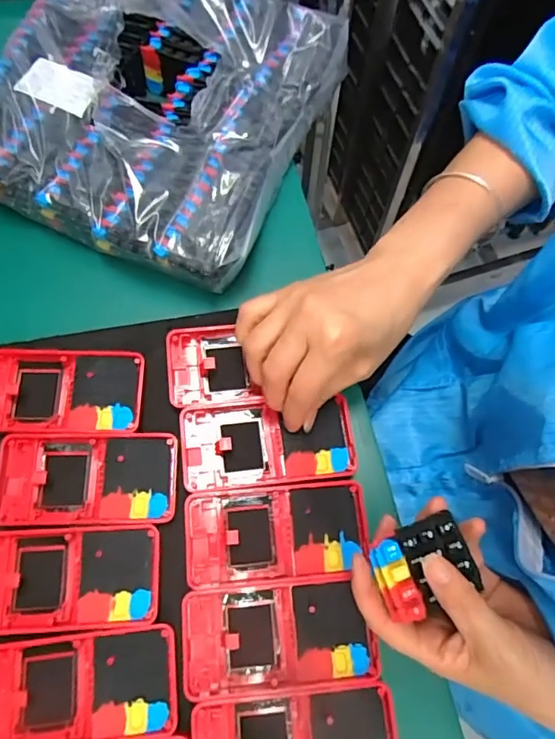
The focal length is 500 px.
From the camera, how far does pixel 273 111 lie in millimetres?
425

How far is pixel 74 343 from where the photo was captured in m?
0.385

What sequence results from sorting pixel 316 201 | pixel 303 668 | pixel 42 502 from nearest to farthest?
pixel 303 668
pixel 42 502
pixel 316 201

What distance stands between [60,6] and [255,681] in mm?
580

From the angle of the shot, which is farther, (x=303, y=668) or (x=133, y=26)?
(x=133, y=26)

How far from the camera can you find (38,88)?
0.420 meters

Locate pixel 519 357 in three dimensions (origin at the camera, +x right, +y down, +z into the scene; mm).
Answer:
(152, -7, 318)

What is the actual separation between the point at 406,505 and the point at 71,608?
266 mm

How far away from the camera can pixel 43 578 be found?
1.090ft

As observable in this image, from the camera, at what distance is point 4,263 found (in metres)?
0.459

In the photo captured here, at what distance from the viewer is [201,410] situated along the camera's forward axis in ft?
1.194

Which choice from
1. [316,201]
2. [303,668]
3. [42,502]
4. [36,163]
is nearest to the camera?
[303,668]

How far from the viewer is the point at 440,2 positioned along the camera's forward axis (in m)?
0.599

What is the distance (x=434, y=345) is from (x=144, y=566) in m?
0.298

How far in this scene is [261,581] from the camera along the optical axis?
0.328 m

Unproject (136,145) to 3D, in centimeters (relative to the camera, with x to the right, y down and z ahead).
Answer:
(-11.2, -17.6, 39.3)

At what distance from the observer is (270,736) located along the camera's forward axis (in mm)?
315

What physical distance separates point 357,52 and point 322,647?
0.869m

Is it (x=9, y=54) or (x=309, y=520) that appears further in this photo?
(x=9, y=54)

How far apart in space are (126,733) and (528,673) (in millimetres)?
233

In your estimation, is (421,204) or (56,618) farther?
(421,204)

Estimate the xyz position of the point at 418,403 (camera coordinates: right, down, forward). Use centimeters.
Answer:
(12.0, 3.0, 43.1)

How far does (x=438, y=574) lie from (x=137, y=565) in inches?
7.51
